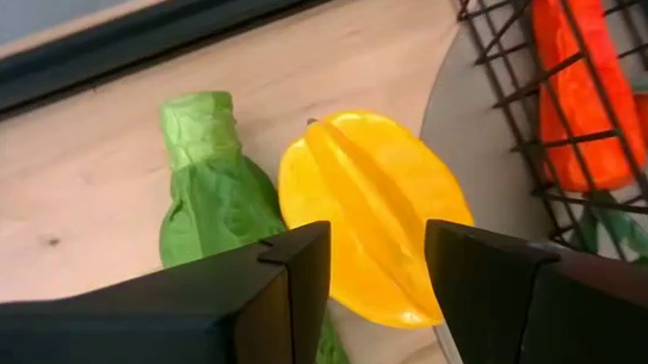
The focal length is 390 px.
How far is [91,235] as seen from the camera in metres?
0.20

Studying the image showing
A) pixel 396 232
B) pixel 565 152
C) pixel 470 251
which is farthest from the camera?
pixel 565 152

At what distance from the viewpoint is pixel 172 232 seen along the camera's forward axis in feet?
0.58

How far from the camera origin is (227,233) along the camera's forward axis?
174mm

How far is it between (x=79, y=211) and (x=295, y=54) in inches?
5.59

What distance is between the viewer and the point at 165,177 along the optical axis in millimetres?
209

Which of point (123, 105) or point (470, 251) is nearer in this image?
point (470, 251)

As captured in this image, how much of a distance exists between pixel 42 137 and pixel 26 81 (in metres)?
0.03

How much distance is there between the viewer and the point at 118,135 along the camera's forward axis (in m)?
0.21

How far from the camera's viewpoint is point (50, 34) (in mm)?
227

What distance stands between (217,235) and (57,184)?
0.315 feet

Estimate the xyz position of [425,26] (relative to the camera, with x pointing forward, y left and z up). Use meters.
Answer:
(0.240, -0.065, 0.099)

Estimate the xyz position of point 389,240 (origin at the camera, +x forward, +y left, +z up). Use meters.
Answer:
(0.165, -0.028, -0.025)

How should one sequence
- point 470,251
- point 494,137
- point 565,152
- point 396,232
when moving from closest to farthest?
point 470,251
point 396,232
point 565,152
point 494,137

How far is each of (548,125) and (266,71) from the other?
0.529ft

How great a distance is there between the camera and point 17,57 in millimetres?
211

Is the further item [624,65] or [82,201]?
[624,65]

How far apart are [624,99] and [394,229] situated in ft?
0.45

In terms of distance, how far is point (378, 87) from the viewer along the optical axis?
9.09 inches

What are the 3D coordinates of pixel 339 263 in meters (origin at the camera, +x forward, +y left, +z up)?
(0.168, -0.007, -0.035)

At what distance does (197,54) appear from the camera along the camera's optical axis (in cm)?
21.9

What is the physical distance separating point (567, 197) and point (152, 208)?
232 mm
